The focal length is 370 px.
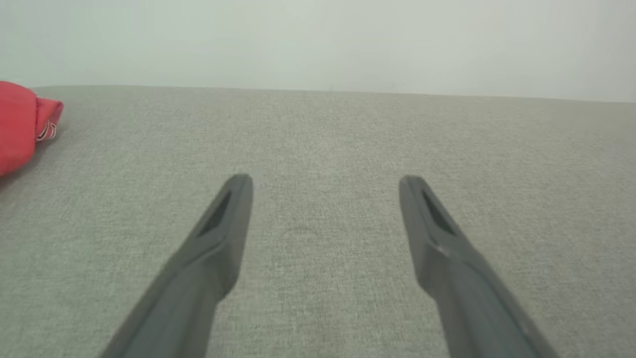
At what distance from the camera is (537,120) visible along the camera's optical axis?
0.391m

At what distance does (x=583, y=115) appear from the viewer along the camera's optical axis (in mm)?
418

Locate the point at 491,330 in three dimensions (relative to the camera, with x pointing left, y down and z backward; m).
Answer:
(-0.030, 0.026, -0.063)

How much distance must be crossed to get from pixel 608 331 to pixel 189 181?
0.873ft

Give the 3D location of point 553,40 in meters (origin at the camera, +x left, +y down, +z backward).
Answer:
(-0.408, -0.241, -0.619)

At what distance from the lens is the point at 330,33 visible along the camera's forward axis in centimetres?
56.1

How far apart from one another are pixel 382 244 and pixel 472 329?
15.6 cm

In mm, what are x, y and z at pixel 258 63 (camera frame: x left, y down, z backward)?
(94, -185, -571)

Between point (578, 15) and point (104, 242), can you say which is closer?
point (104, 242)

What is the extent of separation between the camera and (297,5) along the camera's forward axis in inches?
20.94

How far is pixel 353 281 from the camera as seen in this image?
199 mm

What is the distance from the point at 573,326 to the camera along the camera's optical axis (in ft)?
0.631

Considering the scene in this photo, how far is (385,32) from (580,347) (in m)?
0.505

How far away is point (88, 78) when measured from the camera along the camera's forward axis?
21.36 inches

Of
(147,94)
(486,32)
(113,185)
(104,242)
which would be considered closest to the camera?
(104,242)

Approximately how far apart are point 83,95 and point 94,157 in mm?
143

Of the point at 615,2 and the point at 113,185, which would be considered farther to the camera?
the point at 615,2

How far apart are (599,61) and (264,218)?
0.736 meters

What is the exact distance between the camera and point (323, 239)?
0.220 meters

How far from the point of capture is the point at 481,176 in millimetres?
288

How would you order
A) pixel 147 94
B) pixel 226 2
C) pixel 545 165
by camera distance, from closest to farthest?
pixel 545 165 < pixel 147 94 < pixel 226 2

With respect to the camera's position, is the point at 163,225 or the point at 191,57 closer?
the point at 163,225

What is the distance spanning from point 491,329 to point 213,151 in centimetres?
25.3
